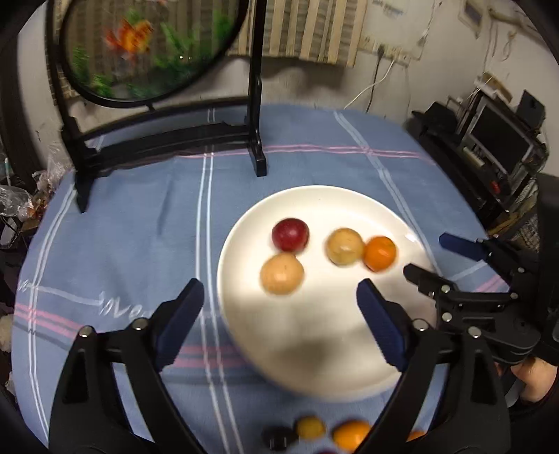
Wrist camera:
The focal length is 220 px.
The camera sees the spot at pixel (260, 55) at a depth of 24.9cm.
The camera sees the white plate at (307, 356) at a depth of 17.7cm.
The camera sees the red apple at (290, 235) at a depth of 22.3cm.
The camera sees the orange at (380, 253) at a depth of 22.4cm.
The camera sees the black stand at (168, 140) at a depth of 31.2cm.
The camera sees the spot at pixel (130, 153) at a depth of 29.9cm.
